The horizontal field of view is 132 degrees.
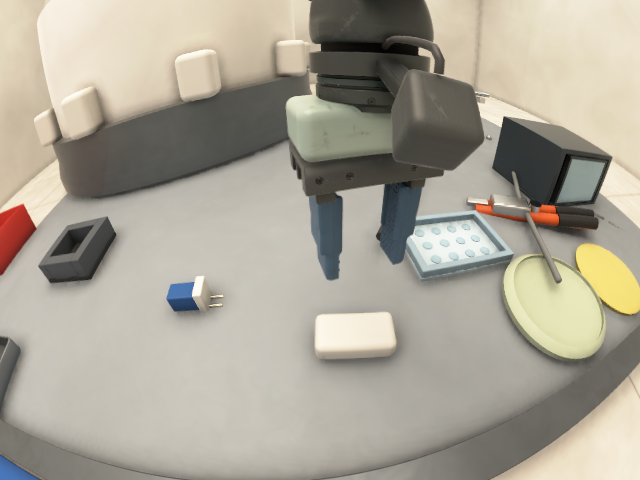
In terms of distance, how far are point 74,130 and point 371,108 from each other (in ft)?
2.695

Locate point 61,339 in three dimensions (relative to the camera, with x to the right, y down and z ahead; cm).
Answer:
(-42.1, 16.2, 29.2)

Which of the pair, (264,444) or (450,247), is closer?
(264,444)

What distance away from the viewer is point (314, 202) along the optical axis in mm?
181

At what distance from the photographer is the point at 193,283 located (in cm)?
35.3

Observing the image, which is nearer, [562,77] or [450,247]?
[450,247]

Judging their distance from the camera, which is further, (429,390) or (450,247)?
(450,247)

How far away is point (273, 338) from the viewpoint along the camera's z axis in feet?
1.050

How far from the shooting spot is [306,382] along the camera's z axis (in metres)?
0.275

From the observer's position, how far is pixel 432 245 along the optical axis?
0.425m

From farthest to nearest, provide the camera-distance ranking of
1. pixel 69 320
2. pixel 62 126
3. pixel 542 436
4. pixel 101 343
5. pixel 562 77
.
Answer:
1. pixel 562 77
2. pixel 62 126
3. pixel 69 320
4. pixel 101 343
5. pixel 542 436

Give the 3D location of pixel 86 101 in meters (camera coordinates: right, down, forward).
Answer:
(-0.610, -0.362, 0.479)

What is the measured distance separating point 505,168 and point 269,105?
712 millimetres

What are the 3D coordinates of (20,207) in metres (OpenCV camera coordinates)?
(-0.915, -0.099, 0.488)

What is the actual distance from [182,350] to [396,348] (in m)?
0.264

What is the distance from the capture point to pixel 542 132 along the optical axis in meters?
0.496

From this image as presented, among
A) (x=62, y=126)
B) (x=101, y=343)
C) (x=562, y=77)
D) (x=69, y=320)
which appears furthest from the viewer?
(x=562, y=77)

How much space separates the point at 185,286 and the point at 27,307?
42.5 cm

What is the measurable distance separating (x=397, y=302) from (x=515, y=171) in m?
0.539

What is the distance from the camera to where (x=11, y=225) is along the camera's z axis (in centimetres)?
44.9

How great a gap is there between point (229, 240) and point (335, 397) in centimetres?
32.0

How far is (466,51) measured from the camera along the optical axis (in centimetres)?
199.8

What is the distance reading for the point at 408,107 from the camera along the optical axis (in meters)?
0.069
